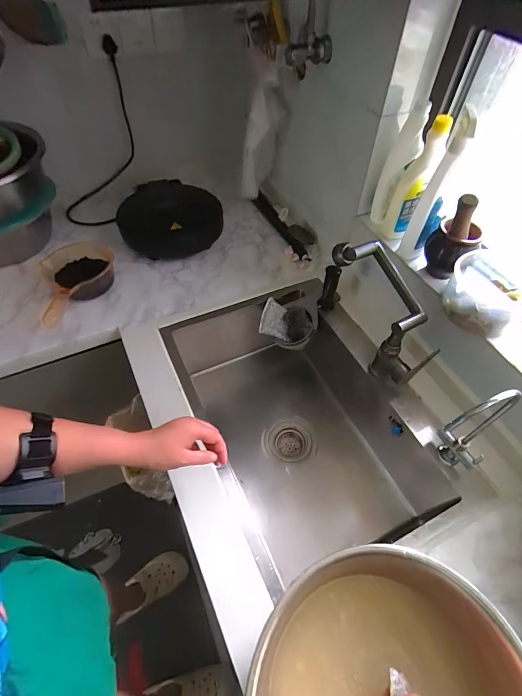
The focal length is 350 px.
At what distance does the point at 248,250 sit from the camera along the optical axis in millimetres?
976

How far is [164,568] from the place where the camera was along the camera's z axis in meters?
1.138

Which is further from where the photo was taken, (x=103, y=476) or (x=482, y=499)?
(x=103, y=476)

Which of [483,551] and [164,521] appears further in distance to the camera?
[164,521]

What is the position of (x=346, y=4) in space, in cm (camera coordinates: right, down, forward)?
(15.0, -59.6, 63.3)

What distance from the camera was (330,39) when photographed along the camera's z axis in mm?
707

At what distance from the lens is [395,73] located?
638mm

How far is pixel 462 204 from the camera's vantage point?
0.578 metres

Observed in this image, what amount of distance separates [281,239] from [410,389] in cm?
52.7

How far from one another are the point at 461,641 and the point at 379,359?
0.468 meters

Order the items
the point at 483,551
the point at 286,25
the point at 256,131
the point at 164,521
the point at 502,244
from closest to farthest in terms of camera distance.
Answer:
the point at 483,551 → the point at 502,244 → the point at 286,25 → the point at 256,131 → the point at 164,521

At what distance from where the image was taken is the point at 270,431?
0.888 meters

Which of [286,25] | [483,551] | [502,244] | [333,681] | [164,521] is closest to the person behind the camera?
[333,681]

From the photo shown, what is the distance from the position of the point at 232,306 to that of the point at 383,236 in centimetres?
38.0

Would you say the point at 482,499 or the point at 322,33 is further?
the point at 322,33

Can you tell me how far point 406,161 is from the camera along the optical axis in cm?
70.4

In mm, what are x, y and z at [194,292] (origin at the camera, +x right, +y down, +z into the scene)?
(-165, -138, 895)

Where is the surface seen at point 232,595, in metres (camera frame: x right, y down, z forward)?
(-0.047, 0.409, 0.567)

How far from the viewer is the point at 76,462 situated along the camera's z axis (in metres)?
0.438

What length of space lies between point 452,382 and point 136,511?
45.21 inches

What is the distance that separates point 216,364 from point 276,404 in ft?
0.832

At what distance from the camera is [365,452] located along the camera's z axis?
820mm

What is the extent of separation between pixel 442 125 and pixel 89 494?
146.7 cm
